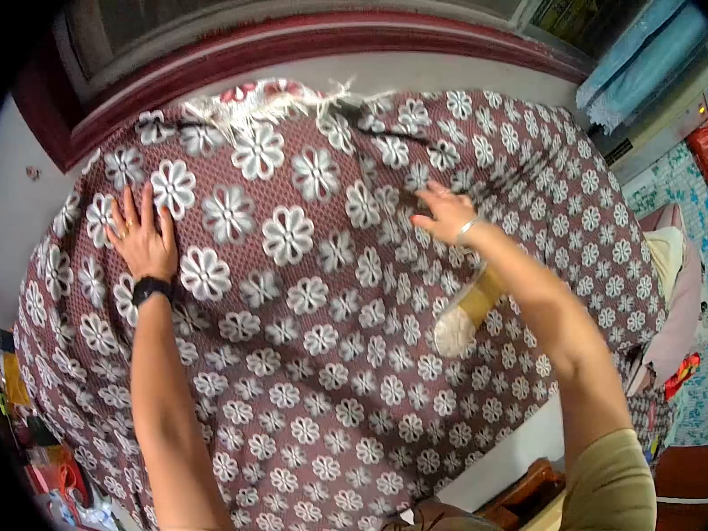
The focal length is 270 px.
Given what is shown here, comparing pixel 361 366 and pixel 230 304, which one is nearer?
pixel 230 304

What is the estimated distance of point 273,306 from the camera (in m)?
0.477

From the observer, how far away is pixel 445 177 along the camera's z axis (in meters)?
0.588

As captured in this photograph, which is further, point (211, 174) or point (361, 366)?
point (361, 366)

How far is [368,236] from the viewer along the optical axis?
20.12 inches

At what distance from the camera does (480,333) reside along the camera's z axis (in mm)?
807

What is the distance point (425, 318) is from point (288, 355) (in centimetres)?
42.7

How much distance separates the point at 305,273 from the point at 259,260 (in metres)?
0.089

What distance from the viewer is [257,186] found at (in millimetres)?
356

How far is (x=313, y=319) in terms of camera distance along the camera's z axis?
54.2 centimetres

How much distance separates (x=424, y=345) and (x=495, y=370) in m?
0.286

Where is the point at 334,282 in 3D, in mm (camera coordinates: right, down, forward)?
(-36, 32, 501)

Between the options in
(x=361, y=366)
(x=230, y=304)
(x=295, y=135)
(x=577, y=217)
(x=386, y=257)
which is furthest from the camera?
(x=577, y=217)

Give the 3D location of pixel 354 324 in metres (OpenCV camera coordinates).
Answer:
(0.001, 0.135, 0.612)

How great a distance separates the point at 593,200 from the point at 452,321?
72.7 centimetres

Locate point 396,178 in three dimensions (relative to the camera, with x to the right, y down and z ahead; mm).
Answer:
(83, -177, 526)

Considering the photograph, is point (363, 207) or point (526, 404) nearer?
point (363, 207)

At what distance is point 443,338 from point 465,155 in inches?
19.37

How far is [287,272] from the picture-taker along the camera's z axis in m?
0.433

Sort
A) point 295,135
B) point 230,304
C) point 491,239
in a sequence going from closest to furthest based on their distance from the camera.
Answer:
point 491,239, point 295,135, point 230,304

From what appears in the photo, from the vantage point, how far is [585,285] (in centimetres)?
80.2

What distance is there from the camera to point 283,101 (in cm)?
36.6

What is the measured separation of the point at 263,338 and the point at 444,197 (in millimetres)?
434
